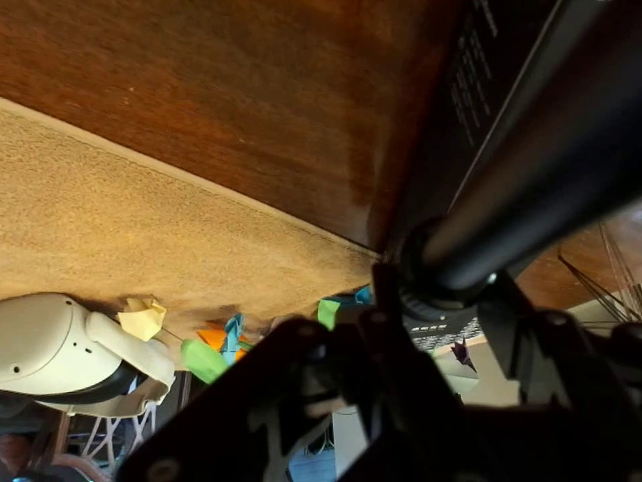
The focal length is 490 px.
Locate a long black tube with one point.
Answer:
(583, 153)

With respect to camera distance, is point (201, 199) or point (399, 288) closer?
point (399, 288)

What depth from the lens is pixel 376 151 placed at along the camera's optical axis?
330mm

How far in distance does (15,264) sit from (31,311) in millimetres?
61

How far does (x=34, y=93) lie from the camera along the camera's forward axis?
10.71 inches

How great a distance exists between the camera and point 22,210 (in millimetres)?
370

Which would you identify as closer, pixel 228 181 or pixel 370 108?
pixel 370 108

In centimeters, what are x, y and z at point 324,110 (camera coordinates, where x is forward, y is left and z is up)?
(29.2, -0.2, 7.8)

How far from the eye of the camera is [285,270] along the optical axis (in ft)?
1.593

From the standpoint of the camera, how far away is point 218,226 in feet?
1.323

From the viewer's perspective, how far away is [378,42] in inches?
9.81

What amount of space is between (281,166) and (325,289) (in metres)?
0.224

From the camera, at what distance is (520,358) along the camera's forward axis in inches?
5.09

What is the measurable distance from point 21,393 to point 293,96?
0.414 m

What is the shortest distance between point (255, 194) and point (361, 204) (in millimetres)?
84

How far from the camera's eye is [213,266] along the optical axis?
47.1 cm

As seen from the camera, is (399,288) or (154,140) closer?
(399,288)

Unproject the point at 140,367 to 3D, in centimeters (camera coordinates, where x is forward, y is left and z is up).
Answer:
(52.9, 19.1, -13.3)
